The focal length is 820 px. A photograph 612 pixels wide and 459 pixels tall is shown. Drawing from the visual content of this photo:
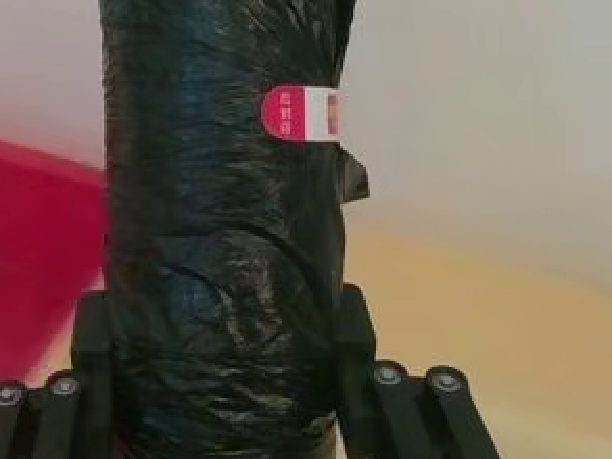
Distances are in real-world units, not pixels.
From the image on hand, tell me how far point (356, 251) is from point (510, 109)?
0.324ft

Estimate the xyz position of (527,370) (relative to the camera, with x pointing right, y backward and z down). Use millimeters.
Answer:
(101, -410, 64)

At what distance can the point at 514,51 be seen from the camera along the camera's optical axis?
0.367 m

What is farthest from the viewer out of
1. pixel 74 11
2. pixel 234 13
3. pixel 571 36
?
pixel 74 11

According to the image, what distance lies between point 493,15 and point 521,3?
12mm

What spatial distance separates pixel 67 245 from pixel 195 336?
0.303 m

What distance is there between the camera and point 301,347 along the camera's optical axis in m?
0.151

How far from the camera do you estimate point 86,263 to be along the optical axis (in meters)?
0.432

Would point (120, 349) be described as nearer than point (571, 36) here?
Yes

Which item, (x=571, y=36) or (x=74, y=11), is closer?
(x=571, y=36)

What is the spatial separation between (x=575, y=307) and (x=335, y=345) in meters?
0.261

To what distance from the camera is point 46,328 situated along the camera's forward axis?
1.343 feet

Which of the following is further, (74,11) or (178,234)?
(74,11)

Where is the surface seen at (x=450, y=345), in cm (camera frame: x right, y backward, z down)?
(6.6, -40.9, 5.3)

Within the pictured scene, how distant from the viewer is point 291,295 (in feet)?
0.489

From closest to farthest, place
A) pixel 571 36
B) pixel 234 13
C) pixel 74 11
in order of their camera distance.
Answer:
pixel 234 13 < pixel 571 36 < pixel 74 11

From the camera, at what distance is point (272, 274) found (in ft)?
0.481

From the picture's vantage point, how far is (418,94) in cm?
39.2

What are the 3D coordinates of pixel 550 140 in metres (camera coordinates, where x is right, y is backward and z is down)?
(0.108, -0.384, -0.041)

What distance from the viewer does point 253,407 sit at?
0.149 metres

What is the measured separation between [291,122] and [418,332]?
278 millimetres

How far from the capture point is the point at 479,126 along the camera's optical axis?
0.391m

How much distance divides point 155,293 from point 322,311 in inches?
1.20
